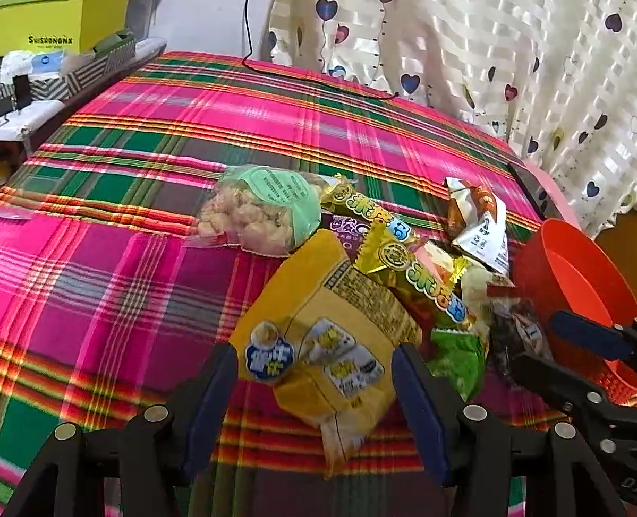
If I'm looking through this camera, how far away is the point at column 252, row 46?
The point at column 252, row 46 sits about 61.1 cm away.
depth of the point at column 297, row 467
Maybe 13.8 cm.
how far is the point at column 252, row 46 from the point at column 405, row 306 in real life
Around 68.8 cm.
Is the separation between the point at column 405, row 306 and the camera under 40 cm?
yes
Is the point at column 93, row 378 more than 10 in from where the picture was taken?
no
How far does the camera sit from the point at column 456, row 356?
16.0 cm, roughly.
